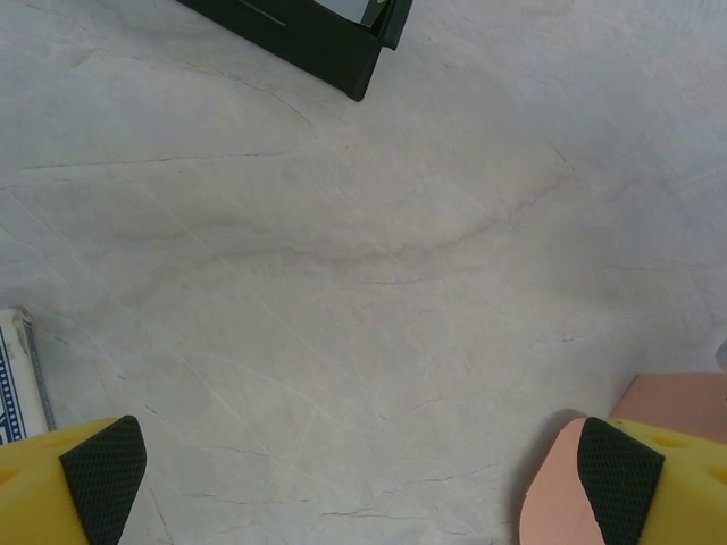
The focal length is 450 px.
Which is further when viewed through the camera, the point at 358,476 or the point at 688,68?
the point at 688,68

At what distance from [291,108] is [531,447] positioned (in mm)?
203

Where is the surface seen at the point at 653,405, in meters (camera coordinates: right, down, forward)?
(0.155, 0.069, 0.230)

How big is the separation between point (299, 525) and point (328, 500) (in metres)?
0.01

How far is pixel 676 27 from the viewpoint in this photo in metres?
0.37

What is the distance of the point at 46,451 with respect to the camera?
73 millimetres

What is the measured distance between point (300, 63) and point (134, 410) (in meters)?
0.17

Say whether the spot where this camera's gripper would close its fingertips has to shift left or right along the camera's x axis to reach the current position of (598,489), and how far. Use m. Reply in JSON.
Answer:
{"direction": "right", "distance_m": 0.046}

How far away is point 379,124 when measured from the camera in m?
0.23

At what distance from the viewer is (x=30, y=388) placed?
0.446 ft

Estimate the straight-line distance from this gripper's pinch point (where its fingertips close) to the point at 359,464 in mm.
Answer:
103

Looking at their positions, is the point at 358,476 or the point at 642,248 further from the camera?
the point at 642,248

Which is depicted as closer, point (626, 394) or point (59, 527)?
point (59, 527)

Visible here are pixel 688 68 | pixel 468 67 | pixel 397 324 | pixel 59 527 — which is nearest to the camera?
pixel 59 527

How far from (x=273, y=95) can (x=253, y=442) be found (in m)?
0.15

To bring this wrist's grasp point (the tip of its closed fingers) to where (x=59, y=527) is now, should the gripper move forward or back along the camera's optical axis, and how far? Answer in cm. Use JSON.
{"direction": "back", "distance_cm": 2.4}

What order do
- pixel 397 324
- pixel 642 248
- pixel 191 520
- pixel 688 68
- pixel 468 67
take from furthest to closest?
pixel 688 68 > pixel 642 248 > pixel 468 67 > pixel 397 324 > pixel 191 520

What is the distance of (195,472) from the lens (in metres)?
0.16

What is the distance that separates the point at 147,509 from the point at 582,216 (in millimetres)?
269

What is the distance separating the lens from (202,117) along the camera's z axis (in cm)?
19.4

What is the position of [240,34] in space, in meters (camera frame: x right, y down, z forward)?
(-0.055, -0.113, 0.209)

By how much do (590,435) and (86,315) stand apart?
0.533 feet

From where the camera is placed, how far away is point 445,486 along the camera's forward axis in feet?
0.65

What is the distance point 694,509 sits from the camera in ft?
0.21

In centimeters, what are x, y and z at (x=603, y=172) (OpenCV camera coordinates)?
(16.1, -6.7, 29.0)

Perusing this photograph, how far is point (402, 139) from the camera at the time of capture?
23.3 cm

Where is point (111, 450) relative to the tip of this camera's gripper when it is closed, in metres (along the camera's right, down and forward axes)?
(-0.046, -0.002, -0.010)
